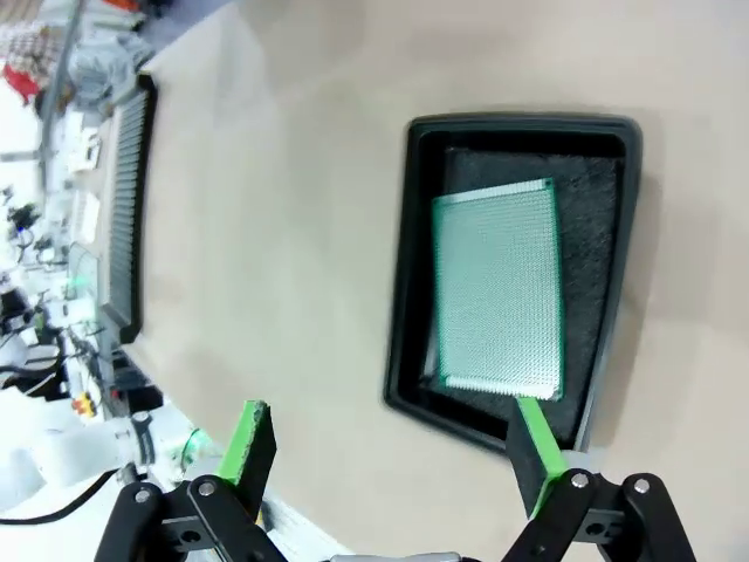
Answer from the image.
The direction the PCB must move sideways to be horizontally centred in the image is left.
The translation of the PCB located at (500, 288) that puts it where the black tray located at (403, 293) is, in camera coordinates, is 2.2in left, 0.1in down and 0.9in forward.
